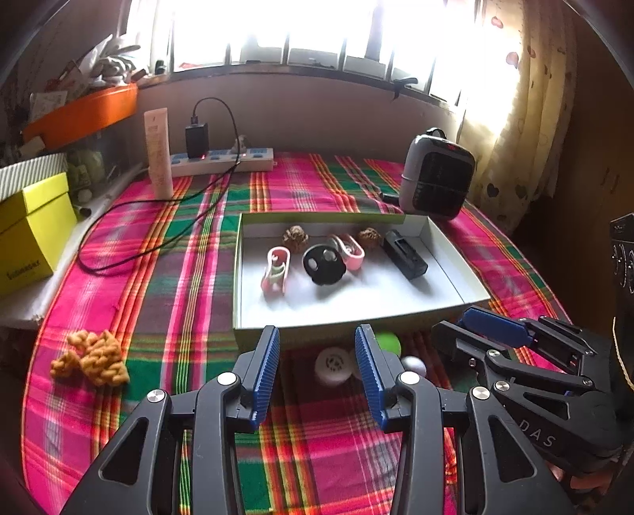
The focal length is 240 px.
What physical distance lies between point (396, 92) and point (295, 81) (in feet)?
0.89

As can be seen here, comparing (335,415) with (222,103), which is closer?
(335,415)

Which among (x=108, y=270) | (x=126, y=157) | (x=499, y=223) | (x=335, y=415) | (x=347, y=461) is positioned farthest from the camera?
(x=499, y=223)

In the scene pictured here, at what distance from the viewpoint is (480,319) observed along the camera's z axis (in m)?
0.15

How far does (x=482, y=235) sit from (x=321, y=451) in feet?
1.41

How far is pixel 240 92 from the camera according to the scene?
438mm

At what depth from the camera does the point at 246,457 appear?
0.12 metres

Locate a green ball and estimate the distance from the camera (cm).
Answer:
(388, 343), 16.4 cm

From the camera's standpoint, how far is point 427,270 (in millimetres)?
272

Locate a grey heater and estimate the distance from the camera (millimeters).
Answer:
(436, 178), 316 millimeters

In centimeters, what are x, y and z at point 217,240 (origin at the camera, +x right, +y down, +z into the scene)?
(-11.4, -3.4, 26.4)

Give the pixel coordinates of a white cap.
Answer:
(334, 365)

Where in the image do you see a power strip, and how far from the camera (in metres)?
(222,161), 0.393 metres

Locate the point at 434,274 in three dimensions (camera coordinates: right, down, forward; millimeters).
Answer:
(140, 6, 269)

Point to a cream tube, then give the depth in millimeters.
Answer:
(159, 153), 272 millimeters

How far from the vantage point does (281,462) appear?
12.1 cm

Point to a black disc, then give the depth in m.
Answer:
(323, 264), 0.229 m

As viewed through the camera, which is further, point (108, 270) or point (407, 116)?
point (407, 116)

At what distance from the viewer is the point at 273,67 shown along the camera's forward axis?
0.42 m

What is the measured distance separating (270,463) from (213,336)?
0.355 ft

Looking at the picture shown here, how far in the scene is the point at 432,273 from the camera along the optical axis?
270 millimetres

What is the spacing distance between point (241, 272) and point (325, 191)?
22.3 centimetres

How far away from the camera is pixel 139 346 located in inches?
6.25
